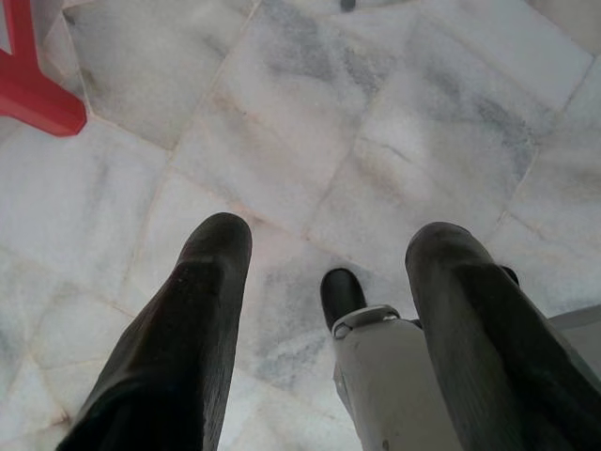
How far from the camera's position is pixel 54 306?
0.668 metres

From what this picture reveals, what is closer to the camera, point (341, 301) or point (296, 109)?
point (341, 301)

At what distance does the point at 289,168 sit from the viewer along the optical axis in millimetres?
658

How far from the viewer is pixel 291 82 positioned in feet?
2.183

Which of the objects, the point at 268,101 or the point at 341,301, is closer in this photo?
the point at 341,301

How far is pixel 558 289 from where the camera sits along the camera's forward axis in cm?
63.9

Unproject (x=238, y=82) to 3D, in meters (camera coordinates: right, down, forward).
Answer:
(-0.112, -0.247, 0.670)

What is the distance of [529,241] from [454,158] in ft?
0.614

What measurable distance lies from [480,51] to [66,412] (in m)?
0.948

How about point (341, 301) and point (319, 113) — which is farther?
point (319, 113)

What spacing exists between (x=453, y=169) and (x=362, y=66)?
237mm

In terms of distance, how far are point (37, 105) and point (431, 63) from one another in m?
0.648

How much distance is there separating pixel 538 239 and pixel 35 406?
0.911 m

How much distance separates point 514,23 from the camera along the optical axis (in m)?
0.658

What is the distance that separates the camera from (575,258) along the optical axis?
64.0 centimetres

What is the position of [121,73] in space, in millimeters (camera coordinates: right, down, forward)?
(-325, -268, 682)

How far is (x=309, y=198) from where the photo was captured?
0.655 metres

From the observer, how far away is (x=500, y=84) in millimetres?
654

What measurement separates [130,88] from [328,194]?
0.398m

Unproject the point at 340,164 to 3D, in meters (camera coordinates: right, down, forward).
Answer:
(0.063, -0.100, 0.655)

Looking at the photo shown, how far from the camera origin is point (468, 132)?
25.67 inches
